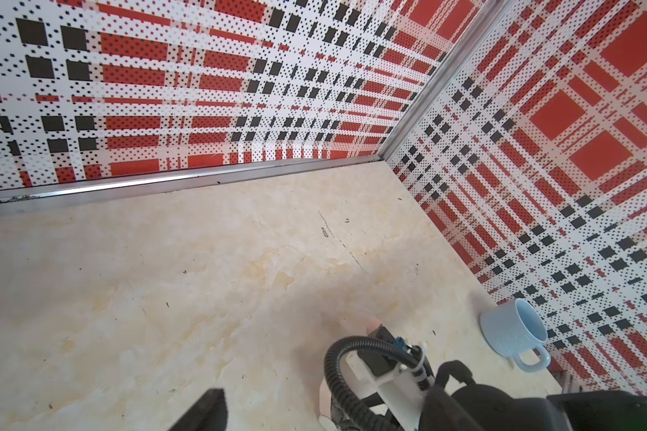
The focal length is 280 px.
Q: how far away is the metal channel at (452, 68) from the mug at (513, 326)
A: 59.8 cm
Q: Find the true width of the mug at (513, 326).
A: 11.4 cm
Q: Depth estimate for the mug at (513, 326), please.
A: 57.5 cm
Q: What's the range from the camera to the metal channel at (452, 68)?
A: 71.4 cm
